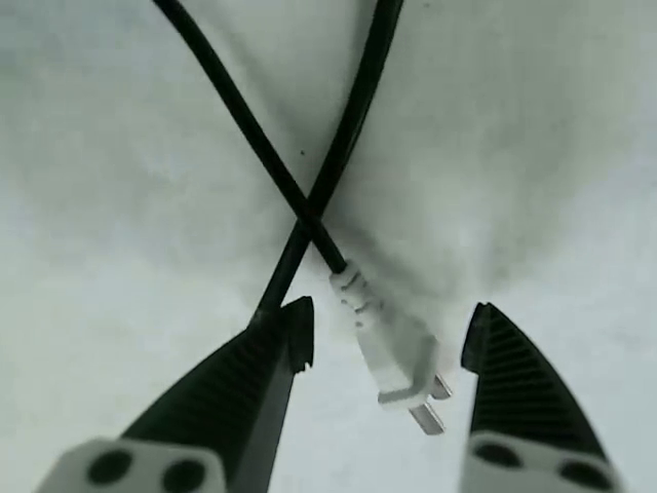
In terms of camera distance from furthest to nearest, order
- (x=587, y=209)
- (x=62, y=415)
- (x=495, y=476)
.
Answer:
(x=62, y=415)
(x=587, y=209)
(x=495, y=476)

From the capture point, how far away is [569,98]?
11.7 cm

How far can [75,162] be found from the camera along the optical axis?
12.3 cm

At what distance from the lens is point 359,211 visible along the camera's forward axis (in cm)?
13.0

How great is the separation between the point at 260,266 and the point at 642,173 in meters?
0.109

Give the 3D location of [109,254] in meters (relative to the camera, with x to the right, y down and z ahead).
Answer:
(-0.062, 0.004, 0.136)

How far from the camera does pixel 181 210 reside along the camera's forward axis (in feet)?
0.426

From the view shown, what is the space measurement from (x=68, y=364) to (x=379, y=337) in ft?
0.338

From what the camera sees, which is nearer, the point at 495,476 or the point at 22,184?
the point at 495,476

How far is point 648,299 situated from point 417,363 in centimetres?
7.6

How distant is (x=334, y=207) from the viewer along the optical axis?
0.130 meters

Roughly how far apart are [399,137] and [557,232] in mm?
55

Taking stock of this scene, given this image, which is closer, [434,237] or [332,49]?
[332,49]

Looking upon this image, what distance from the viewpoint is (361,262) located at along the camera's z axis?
0.138 m

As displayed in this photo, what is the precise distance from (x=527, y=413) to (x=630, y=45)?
89 mm

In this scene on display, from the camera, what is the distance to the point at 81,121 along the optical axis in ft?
0.388

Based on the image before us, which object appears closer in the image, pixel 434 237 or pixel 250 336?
pixel 250 336

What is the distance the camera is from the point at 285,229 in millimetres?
133

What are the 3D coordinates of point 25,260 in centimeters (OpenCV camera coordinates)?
(-8.7, 0.6, 13.6)

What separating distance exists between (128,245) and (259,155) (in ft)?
0.157

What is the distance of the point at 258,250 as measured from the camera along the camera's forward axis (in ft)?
0.447

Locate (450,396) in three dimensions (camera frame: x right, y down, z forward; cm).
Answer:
(4.3, 5.3, 16.0)

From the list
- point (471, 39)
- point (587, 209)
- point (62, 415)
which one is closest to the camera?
point (471, 39)
